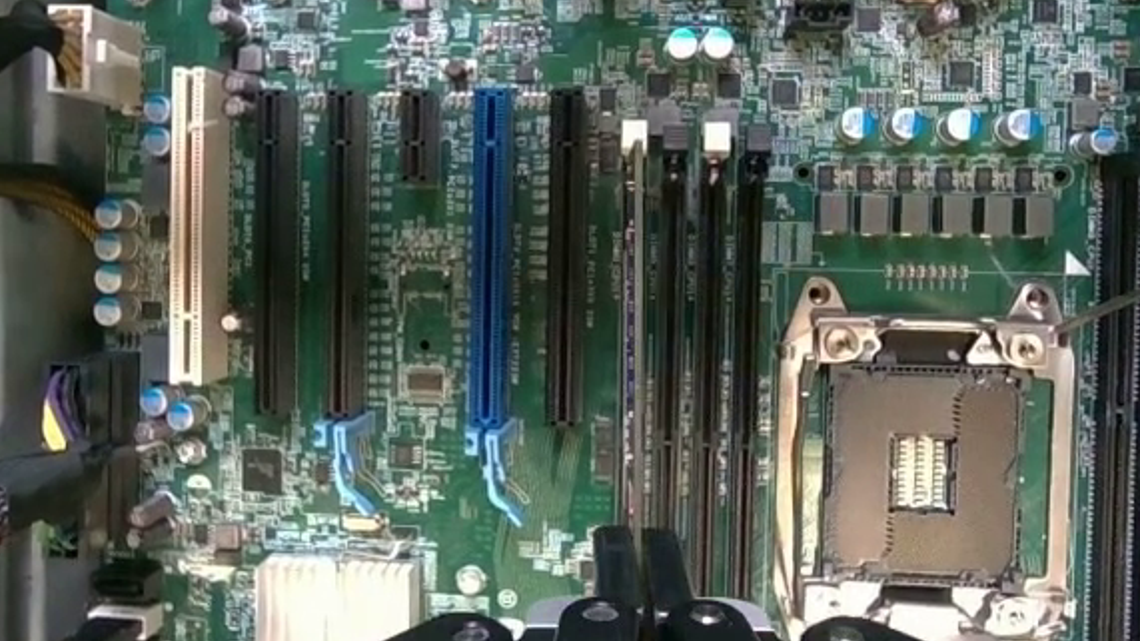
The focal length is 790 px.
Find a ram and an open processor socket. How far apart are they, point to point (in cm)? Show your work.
Ram: at (629, 326), depth ≈ 21.1 cm
Open processor socket: at (925, 464), depth ≈ 20.9 cm
Offset across the image ≈ 8.7 cm
Depth offset = 21.1 − 20.9 = 0.2 cm
Straight-line distance = √(offset across the image² + depth offset²) = √(8.7² + 0.2²) = 8.7 cm
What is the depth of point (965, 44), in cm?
20.7
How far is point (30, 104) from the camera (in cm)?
21.1
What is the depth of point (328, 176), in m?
0.213
